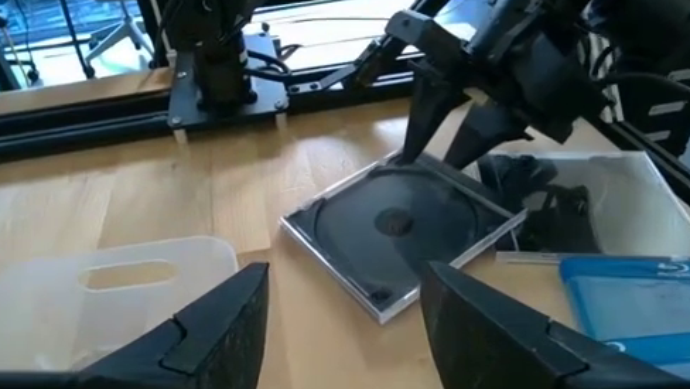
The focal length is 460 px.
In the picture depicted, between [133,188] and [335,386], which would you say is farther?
[133,188]

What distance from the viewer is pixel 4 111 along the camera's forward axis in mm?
531

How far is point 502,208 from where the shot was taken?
374 mm

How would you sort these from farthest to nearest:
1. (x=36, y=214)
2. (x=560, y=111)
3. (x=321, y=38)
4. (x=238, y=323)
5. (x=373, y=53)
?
1. (x=321, y=38)
2. (x=373, y=53)
3. (x=36, y=214)
4. (x=560, y=111)
5. (x=238, y=323)

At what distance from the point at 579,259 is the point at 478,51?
16.3cm

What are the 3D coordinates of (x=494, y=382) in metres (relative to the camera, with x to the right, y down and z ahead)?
(0.023, 0.029, 0.072)

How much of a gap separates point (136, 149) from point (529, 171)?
0.382 m

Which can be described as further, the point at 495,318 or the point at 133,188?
the point at 133,188

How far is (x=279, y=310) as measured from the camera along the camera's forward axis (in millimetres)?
78

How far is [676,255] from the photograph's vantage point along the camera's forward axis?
0.334 metres

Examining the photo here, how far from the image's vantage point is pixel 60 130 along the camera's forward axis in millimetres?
472

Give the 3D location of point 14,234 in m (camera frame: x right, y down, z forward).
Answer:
(-0.285, 0.034, 0.371)

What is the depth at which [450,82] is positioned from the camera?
33.7cm

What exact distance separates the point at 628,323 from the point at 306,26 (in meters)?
0.569

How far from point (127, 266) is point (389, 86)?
326mm

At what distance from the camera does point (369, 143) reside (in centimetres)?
45.3

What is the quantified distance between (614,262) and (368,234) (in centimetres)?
17.0

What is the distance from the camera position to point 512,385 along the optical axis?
0.219ft

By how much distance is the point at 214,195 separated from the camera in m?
0.402

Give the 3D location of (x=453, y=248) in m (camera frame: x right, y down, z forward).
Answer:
(0.079, 0.040, 0.344)

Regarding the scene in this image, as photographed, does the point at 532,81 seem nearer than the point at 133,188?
Yes

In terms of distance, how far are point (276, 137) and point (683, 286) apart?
0.351m

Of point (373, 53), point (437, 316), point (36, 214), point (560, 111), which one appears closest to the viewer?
point (437, 316)
